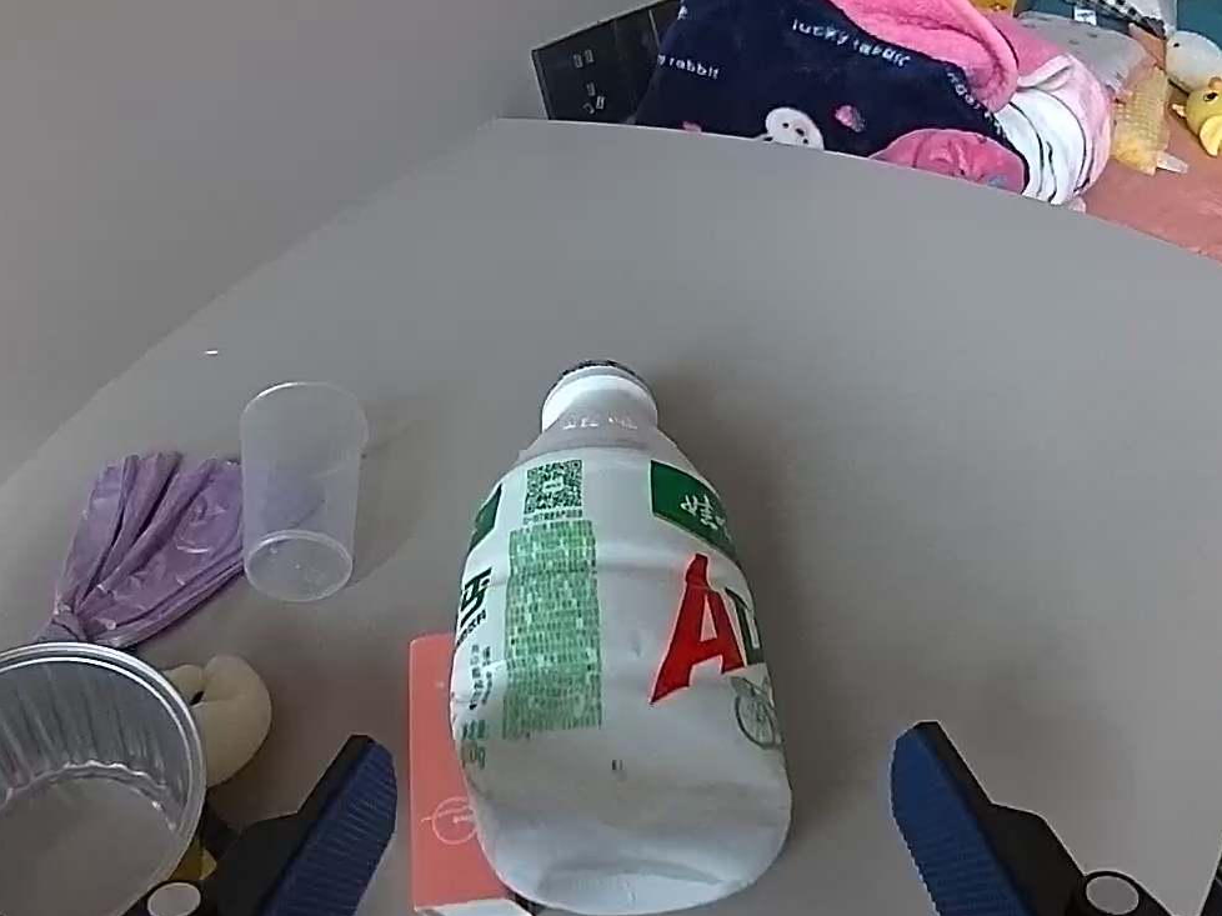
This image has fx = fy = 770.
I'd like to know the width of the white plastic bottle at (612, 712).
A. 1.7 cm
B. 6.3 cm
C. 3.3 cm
B
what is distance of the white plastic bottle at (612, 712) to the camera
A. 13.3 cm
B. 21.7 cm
A
